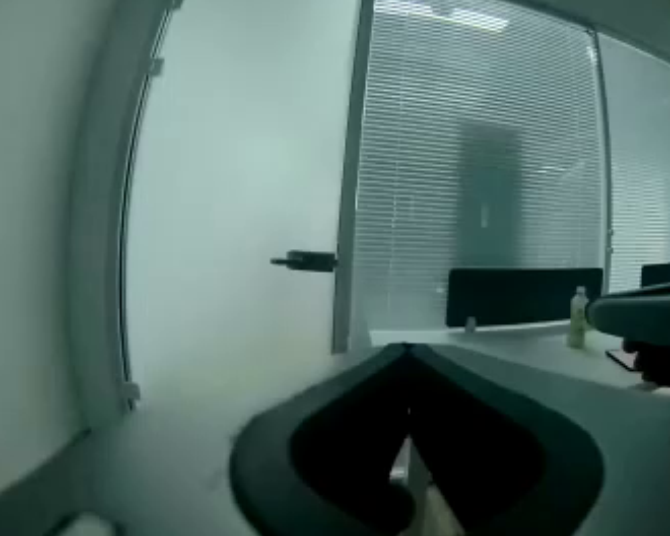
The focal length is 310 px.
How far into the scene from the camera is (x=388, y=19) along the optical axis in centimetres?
97.8

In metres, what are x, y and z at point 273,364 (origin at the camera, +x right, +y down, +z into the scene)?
(-0.241, 0.371, 1.215)

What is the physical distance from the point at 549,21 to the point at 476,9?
0.405m

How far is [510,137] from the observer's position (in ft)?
3.346

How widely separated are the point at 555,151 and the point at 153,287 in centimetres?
175.5

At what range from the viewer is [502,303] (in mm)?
1067

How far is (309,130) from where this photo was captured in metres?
1.075

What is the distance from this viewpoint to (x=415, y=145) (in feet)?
3.465

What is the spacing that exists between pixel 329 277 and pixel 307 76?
776mm

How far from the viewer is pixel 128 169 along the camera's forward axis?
1127 millimetres

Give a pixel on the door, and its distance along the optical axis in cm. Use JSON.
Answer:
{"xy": [236, 191], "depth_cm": 112.6}

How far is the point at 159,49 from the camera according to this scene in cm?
105.6

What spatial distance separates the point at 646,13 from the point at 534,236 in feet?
5.454

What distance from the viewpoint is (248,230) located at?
3.753ft

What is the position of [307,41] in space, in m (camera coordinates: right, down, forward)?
(-0.151, -0.882, 1.020)
